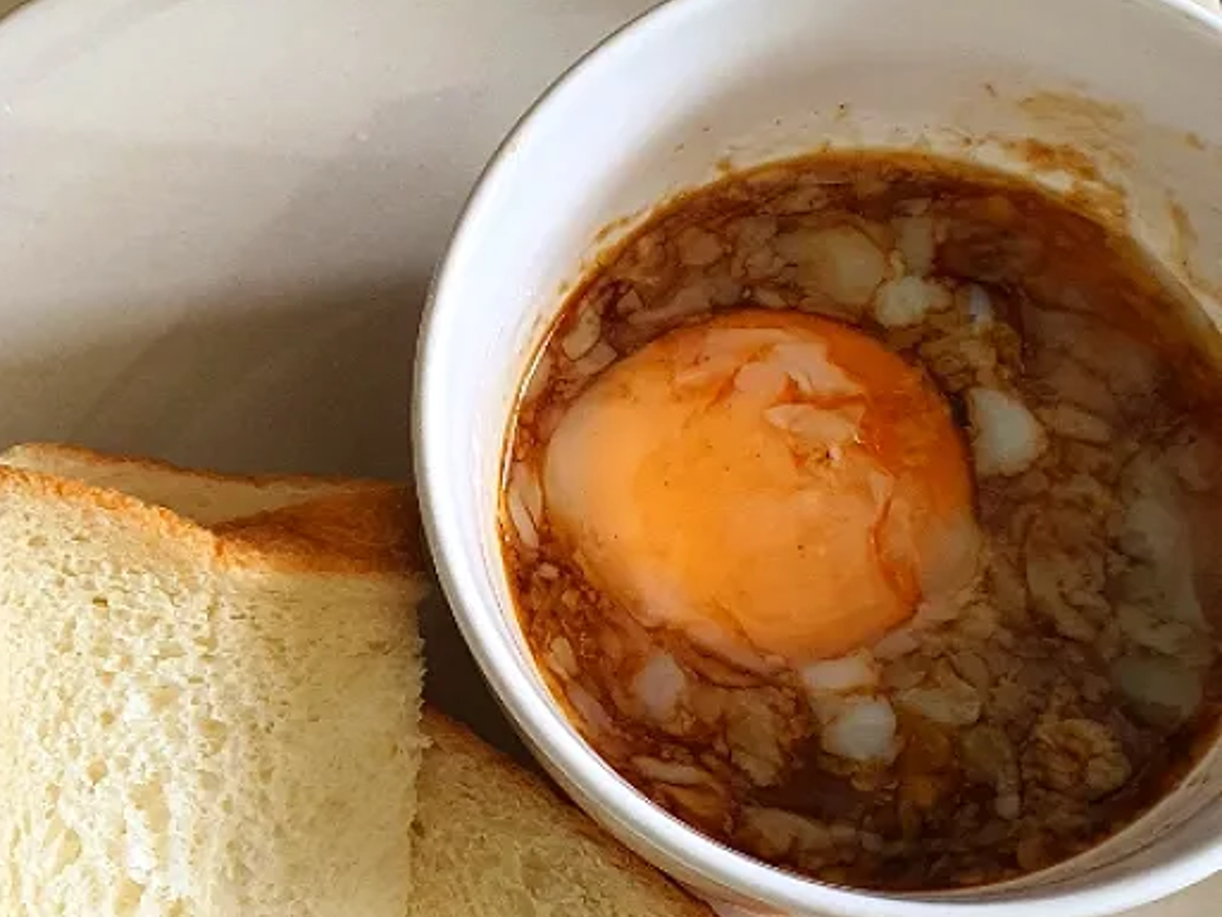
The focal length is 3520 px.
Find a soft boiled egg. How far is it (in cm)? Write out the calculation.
Location: (765, 484)
Endpoints: (549, 453), (970, 515)
Apparent size = √((970 - 549)² + (515 - 453)²) = 426 px
Real size ≈ 4.7 cm
Depth = focal length × real size / apparent size = 3520 × 4.7 / 426 = 38.8 cm
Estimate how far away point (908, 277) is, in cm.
39.3
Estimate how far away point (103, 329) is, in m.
0.39
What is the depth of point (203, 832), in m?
0.37
